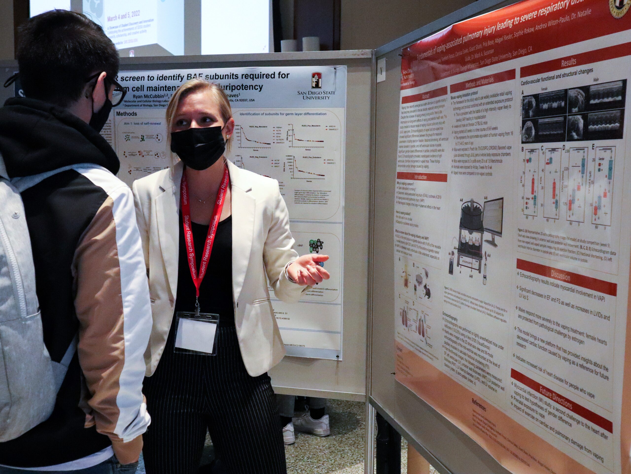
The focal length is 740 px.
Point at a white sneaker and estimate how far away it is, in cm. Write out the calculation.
Position in the image: (312, 425)
Endpoints: (291, 420), (330, 428)
Size in the image = √((330 - 291)² + (428 - 420)²) = 40 px
Physical size ≈ 16.4 cm
Depth = focal length × physical size / size in the image = 740 × 16.4 / 40 = 303.4 cm
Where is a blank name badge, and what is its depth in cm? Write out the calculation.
Position in the image: (196, 333)
Endpoints: (190, 312), (202, 355)
Size in the image = √((202 - 190)² + (355 - 312)²) = 45 px
Physical size ≈ 10.7 cm
Depth = focal length × physical size / size in the image = 740 × 10.7 / 45 = 176.0 cm
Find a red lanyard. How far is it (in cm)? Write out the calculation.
Position in the image: (210, 229)
Endpoints: (195, 305), (226, 166)
Size in the image = √((226 - 195)² + (305 - 166)²) = 142 px
Physical size ≈ 35.7 cm
Depth = focal length × physical size / size in the image = 740 × 35.7 / 142 = 186.0 cm
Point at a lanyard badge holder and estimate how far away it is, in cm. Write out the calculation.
Position in the image: (196, 320)
Endpoints: (195, 353), (226, 166)
Size in the image = √((226 - 195)² + (353 - 166)²) = 190 px
Physical size ≈ 46.2 cm
Depth = focal length × physical size / size in the image = 740 × 46.2 / 190 = 179.9 cm
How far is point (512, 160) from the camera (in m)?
1.48
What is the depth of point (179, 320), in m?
1.83
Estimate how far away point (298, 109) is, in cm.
220.5
